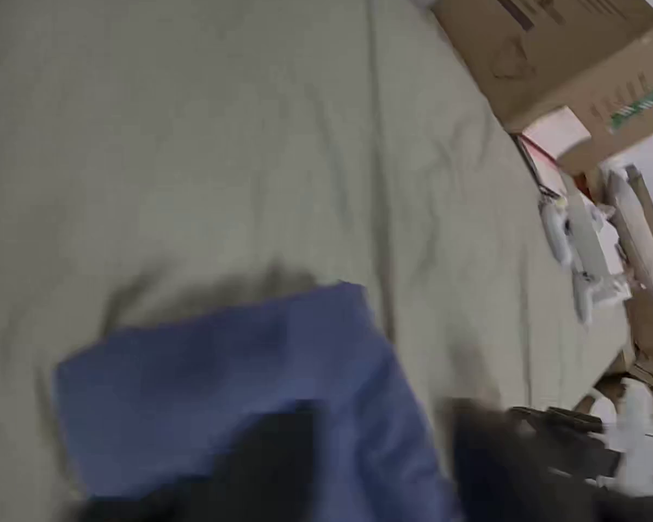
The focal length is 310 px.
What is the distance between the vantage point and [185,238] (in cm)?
21.3

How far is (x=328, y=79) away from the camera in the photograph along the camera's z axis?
1.153 ft

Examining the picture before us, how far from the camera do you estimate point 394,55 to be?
468 mm

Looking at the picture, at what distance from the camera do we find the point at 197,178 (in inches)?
9.16

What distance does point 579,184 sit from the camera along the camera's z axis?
0.829m

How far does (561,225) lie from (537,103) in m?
0.293

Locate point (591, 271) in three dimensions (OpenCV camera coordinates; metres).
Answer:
(0.592, 0.016, 0.523)

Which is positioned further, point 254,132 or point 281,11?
point 281,11

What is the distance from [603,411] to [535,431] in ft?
1.739

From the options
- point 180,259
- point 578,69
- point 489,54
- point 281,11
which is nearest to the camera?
point 180,259

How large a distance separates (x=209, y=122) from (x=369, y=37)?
0.378 metres

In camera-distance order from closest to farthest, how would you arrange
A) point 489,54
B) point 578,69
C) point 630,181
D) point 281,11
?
point 281,11 → point 578,69 → point 489,54 → point 630,181

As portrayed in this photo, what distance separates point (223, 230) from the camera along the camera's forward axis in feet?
0.747

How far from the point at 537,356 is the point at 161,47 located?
1.985 feet

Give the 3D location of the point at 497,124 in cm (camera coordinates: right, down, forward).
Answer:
(37.7, -32.2, 59.0)

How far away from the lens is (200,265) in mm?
212

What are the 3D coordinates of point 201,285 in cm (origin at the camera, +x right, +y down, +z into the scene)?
(-8.8, 1.6, 20.7)

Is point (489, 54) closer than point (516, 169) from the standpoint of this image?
No

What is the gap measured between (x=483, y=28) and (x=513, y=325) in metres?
0.813

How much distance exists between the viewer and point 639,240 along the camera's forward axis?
0.687m

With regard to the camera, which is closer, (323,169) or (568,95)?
(323,169)

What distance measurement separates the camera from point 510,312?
0.350 metres

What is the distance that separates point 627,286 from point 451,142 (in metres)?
0.685
